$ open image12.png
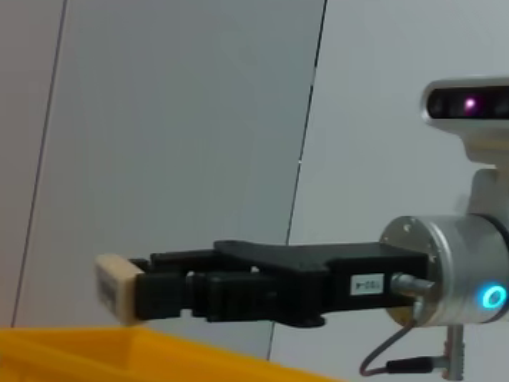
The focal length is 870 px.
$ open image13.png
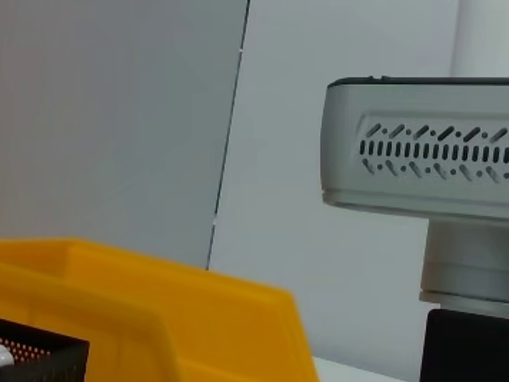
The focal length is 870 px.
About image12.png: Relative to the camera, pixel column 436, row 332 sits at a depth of 91.0 centimetres.
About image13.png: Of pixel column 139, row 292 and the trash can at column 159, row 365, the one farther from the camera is pixel column 139, row 292.
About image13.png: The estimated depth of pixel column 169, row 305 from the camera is 57.9 centimetres.
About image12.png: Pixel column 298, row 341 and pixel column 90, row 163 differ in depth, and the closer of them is pixel column 90, row 163.
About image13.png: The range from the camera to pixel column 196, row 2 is 88.4 centimetres.
